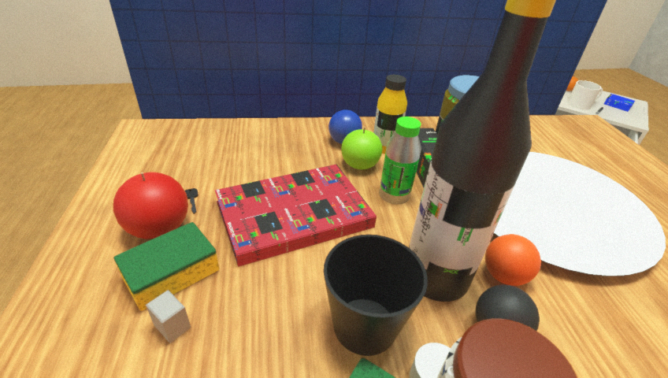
**So how far away from us is the ball located at <343, 124> in this picture?**
around 61.5cm

**From the camera, how far is the surface at <629, 208>?**
around 54.2cm

**Where along the depth axis is the bottle located at <479, 157>, counting from the camera?**
around 30.3cm

**So how far away from us is the key located at <192, 196> in this picture?**
around 52.2cm

